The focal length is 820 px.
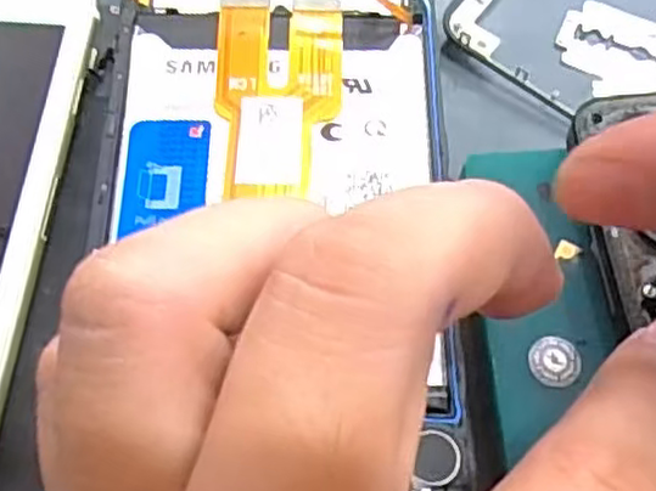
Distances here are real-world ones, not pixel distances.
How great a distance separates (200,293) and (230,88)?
0.09 m

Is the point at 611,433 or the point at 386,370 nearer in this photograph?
the point at 386,370

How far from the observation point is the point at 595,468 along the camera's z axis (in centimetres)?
10.6

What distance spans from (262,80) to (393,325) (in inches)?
4.08

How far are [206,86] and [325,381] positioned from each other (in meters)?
0.11

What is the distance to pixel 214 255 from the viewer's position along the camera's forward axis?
10.2 centimetres

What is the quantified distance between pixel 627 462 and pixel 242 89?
4.44 inches

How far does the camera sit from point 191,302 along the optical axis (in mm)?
98

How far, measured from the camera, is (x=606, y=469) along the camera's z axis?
10.6 cm

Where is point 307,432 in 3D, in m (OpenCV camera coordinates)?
(-0.002, 0.020, 0.087)

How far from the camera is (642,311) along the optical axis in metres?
0.16

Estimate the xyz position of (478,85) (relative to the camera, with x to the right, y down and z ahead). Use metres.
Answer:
(0.039, -0.042, 0.211)

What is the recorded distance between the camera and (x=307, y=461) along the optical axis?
0.09 m

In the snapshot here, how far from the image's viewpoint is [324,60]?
0.603ft

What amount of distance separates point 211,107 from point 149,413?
97 millimetres

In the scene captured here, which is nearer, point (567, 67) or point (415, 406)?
point (415, 406)

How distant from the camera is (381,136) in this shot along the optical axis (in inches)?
6.93

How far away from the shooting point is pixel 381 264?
91mm

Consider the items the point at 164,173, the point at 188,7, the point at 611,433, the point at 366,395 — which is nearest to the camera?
the point at 366,395

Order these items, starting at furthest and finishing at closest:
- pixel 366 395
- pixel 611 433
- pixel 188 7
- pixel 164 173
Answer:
pixel 188 7 > pixel 164 173 > pixel 611 433 > pixel 366 395

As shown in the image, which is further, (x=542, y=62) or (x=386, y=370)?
(x=542, y=62)

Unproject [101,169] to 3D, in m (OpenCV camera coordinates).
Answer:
(-0.047, -0.016, 0.172)

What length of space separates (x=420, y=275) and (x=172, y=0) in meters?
0.13
